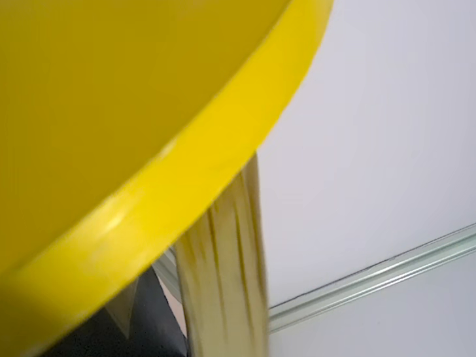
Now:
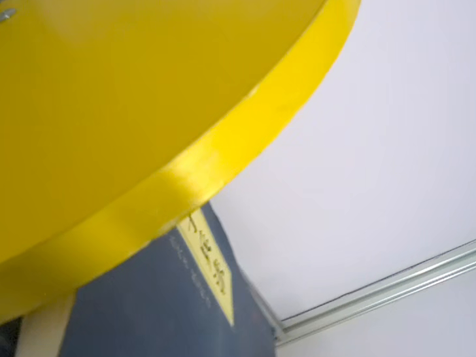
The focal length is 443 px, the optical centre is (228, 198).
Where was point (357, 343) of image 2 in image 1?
[312, 345]
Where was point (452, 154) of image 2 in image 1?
[412, 160]
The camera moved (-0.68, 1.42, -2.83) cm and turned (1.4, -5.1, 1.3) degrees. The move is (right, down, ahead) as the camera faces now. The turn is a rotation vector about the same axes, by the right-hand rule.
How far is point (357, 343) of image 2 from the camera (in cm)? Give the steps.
Match in image 1: (312, 345)
Lens distortion: small, but non-square pixels can throw off triangulation
Depth ≈ 71.8 cm
